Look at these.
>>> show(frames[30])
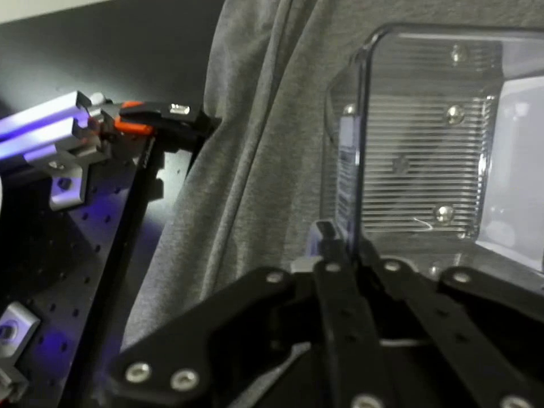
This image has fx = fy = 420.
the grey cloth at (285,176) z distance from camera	30.4cm
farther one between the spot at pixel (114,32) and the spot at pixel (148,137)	The spot at pixel (114,32)
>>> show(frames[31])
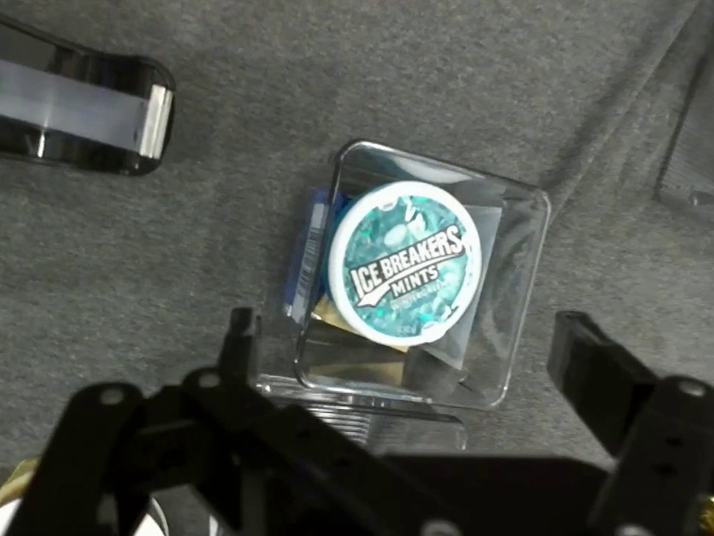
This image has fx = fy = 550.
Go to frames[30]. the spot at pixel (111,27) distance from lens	45.8cm
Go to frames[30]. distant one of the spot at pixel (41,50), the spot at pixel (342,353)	The spot at pixel (41,50)
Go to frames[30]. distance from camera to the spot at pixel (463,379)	7.5cm
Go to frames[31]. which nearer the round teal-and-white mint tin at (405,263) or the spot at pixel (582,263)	The round teal-and-white mint tin at (405,263)
